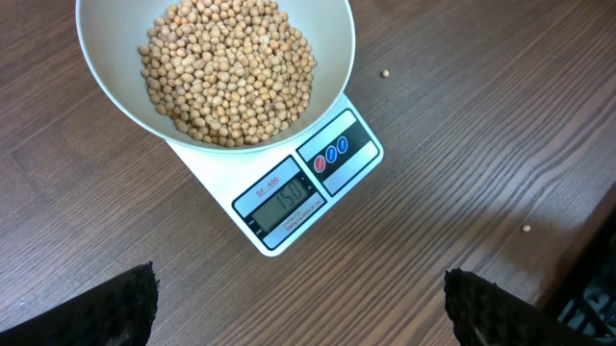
The display @ x=292, y=195 — depth? 27.6 centimetres
The bowl @ x=114, y=20 — depth? 20.0 centimetres
Relative to the gripper, how far over to the left or right is the bowl @ x=114, y=20? 12.6 centimetres left
How far left/right must the TCP travel to sit in line with the display @ x=292, y=195? 1.4 centimetres left
Compute the up-down displacement of the bowl @ x=114, y=20 from the gripper's pointing axis in the gripper's frame. 7.3 centimetres up
